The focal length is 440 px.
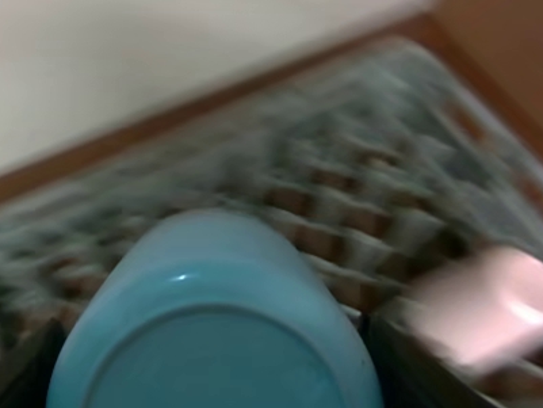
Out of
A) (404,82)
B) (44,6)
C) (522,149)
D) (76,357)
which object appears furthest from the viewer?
(404,82)

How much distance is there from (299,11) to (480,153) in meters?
0.241

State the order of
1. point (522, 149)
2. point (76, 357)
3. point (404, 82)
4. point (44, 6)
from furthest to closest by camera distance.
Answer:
point (404, 82)
point (522, 149)
point (44, 6)
point (76, 357)

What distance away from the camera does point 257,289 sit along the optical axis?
7.6 centimetres

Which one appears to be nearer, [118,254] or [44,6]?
[44,6]

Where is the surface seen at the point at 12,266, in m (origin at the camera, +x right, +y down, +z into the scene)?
(-0.245, 0.060, 0.386)

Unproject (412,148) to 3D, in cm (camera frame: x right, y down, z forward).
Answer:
(14.5, -5.9, 48.7)

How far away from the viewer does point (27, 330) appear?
37.8 cm

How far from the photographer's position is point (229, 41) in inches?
18.84

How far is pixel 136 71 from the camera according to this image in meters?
0.441

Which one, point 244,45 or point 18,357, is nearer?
point 18,357

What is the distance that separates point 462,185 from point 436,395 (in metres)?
0.430

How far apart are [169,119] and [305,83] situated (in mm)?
174

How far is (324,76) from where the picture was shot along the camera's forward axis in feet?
1.420

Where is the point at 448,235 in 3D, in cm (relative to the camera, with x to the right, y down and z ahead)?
(17.1, 3.0, 46.2)

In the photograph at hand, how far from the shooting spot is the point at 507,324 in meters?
0.326

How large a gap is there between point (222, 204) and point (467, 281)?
230 mm

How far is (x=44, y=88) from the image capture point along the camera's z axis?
0.395 meters

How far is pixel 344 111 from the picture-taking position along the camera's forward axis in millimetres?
471

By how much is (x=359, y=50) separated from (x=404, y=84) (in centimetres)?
13.1

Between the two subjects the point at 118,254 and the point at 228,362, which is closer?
the point at 228,362

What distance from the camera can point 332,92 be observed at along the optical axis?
447 mm

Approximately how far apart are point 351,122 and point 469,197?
13.6 centimetres
